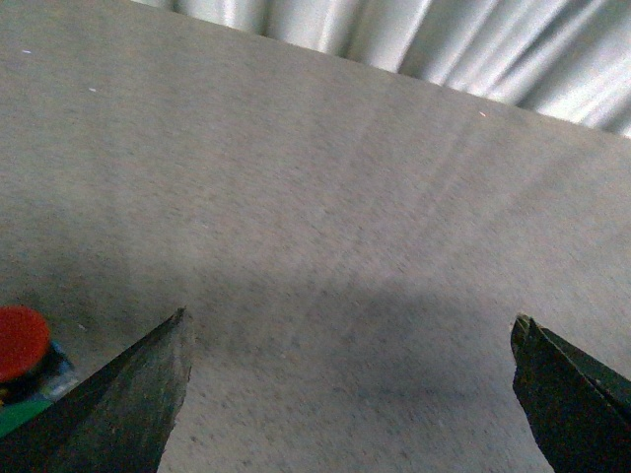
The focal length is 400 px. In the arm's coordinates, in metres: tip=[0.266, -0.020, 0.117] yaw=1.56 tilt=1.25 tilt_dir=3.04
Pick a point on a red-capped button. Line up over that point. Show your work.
Red-capped button: pixel (20, 340)
Going straight down, the gripper lands at: (237, 466)
Gap right in the picture ≈ -0.101 m
Gap up in the picture ≈ 0.017 m
Picture right, in the arm's axes = (cos(yaw), sin(yaw)) = (cos(1.56), sin(1.56)) = (0.011, 1.000)
Picture up, in the arm's axes = (-sin(yaw), cos(yaw)) = (-1.000, 0.011)
Move = gap right × picture right + gap up × picture up = -0.101 × (0.011, 1.000) + 0.017 × (-1.000, 0.011) = (-0.018, -0.101) m
Goal = tip + move = (0.266, -0.020) + (-0.018, -0.101) = (0.248, -0.121) m
Distance to move = √((-0.018)² + (-0.101)²) = 0.103 m
Lined up before the move (within 0.02 m)? 0.103 ≥ 0.02, so no
